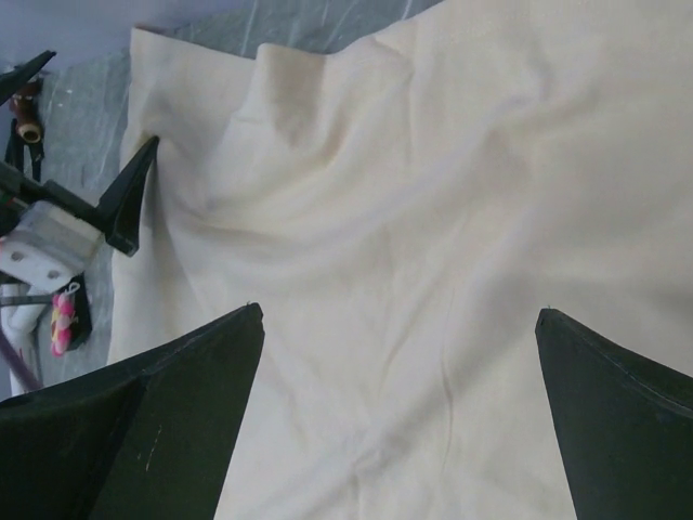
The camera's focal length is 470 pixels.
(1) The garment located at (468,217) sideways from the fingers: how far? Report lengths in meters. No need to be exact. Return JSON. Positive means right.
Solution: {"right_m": 0.03}
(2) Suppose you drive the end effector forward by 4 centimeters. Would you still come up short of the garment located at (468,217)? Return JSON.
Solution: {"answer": true}
